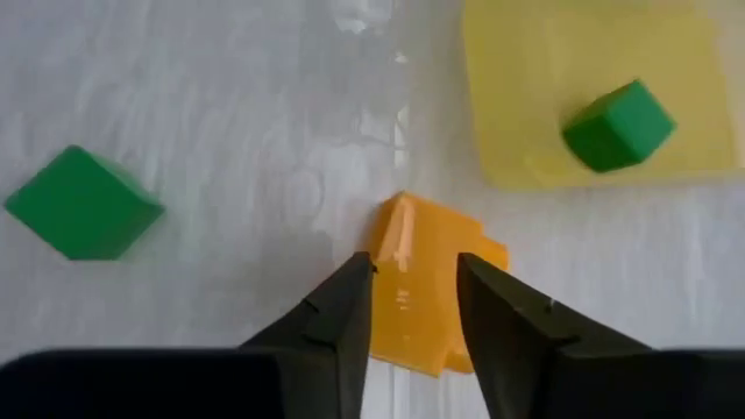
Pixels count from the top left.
Current distance from fingertips to the orange block near (420,279) (centimeters)? Use a full sentence. If something is missing from the image, reply n/a.

Right now, the orange block near (420,279) is 3.0 cm from the gripper tips.

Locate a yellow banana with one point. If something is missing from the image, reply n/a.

n/a

